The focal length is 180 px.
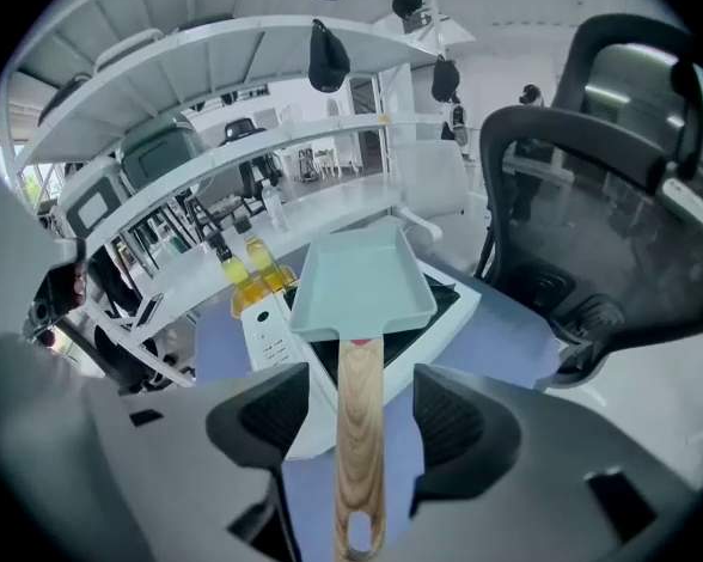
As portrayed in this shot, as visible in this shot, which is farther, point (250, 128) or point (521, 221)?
point (250, 128)

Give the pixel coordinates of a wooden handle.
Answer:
(360, 444)

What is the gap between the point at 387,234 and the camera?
316 millimetres

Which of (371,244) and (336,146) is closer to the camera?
(371,244)

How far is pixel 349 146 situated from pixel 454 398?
12.650 feet

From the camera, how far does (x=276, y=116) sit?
3.345 metres

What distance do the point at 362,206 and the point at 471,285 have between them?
64.9cm

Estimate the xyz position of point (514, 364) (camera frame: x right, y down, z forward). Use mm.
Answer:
(264, 138, 216)

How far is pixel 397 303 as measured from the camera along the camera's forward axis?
0.236m

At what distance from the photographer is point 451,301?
0.798ft

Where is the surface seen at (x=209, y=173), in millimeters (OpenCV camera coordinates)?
(-455, -336, 442)

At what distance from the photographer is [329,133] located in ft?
1.902

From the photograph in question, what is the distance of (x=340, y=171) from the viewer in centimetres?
329.8

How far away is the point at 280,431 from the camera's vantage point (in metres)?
0.064

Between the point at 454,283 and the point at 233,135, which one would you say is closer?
the point at 454,283

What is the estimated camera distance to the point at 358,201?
90.2 centimetres

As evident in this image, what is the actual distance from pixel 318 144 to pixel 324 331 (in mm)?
4009

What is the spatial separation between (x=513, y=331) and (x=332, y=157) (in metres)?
3.880
